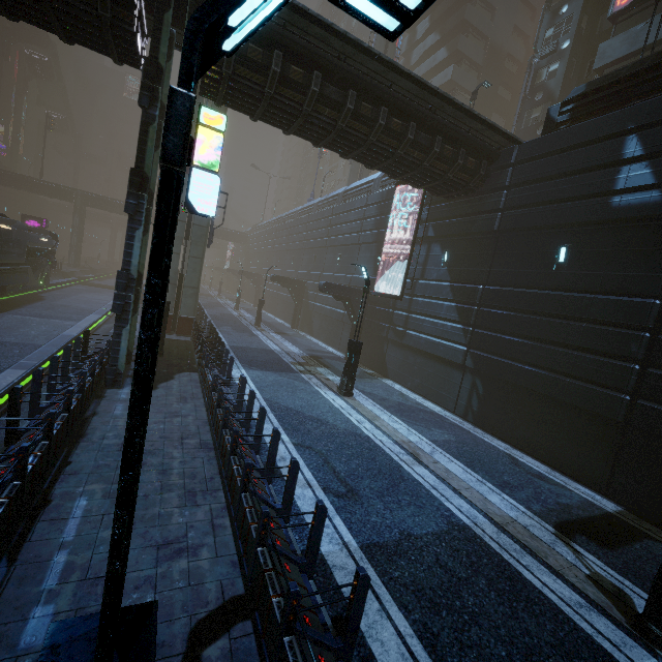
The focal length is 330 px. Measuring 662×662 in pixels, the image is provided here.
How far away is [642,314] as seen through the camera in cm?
947

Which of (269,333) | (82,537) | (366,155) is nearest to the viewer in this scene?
(82,537)

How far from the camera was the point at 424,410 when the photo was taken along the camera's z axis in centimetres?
1491

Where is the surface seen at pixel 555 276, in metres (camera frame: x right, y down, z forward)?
(8.12, -1.96, 11.95)

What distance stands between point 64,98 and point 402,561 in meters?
104

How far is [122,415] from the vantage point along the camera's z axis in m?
8.88

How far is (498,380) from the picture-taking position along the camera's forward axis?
13453 mm

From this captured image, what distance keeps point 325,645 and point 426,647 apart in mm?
1633

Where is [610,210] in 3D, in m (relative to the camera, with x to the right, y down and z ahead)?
(8.88, -3.83, 10.51)

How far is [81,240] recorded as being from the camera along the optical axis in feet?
181

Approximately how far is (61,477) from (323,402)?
27.6 ft

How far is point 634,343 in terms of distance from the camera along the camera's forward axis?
31.3 ft

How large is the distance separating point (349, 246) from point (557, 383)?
18.6 metres

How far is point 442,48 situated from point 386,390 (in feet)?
137

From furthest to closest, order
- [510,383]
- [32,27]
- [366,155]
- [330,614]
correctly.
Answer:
1. [32,27]
2. [366,155]
3. [510,383]
4. [330,614]

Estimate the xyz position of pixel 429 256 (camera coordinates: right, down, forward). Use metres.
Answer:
(5.37, -4.08, 18.00)

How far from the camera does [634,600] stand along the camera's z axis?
596 cm

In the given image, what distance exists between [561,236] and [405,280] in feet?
25.7

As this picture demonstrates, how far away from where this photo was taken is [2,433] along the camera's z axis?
8.45 m

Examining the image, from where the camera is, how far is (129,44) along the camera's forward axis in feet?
31.5

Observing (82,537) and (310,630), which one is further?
(82,537)

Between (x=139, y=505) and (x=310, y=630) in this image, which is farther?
(x=139, y=505)

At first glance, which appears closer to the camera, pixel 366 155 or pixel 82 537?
pixel 82 537
